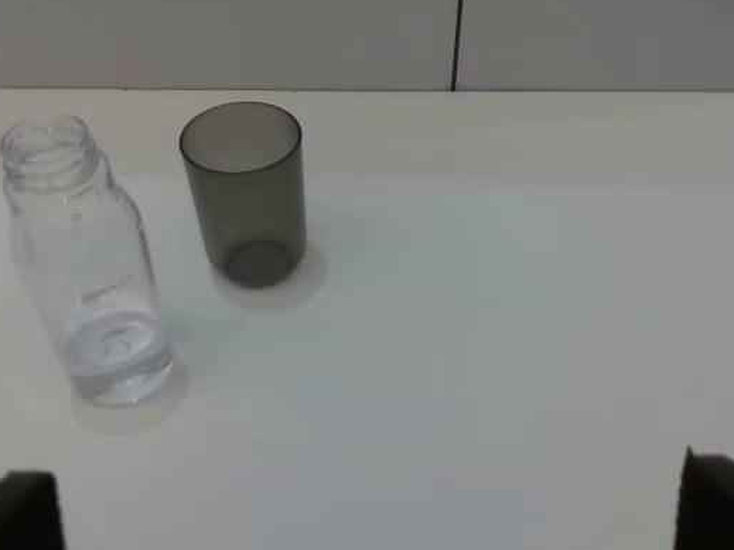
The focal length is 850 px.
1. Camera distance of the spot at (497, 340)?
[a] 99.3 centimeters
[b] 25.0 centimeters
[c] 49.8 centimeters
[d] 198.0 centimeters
c
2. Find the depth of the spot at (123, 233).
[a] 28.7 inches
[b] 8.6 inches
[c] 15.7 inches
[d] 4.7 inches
c
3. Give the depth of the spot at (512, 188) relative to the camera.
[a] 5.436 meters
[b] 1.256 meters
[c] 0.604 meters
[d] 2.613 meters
c
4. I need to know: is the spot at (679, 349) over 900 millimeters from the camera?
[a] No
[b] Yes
a
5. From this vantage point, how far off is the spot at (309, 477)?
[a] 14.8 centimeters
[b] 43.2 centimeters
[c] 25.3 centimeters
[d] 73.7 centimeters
b
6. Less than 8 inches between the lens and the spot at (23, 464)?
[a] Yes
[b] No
b
